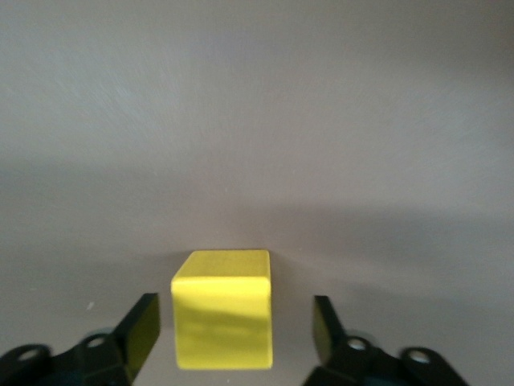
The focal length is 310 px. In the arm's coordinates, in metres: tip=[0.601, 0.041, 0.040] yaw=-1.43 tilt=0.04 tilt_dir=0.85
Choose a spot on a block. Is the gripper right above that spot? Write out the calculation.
Block: at (223, 310)
Spot straight below the gripper: (238, 307)
Offset right in the picture ~ -0.007 m
Offset up in the picture ~ 0.003 m
Picture right, in the arm's axes = (cos(yaw), sin(yaw)) = (cos(-1.43), sin(-1.43)) = (0.140, -0.990)
Picture up, in the arm's axes = (-sin(yaw), cos(yaw)) = (0.990, 0.140)
Move = offset right * picture right + offset up * picture up = -0.007 * (0.140, -0.990) + 0.003 * (0.990, 0.140) = (0.002, 0.007) m
New position = tip + move = (0.601, 0.041) + (0.002, 0.007) = (0.603, 0.048) m
Distance to move = sqrt(0.002**2 + 0.007**2) = 0.007 m
Lined up (within 0.02 m)? 0.007 < 0.02, so yes
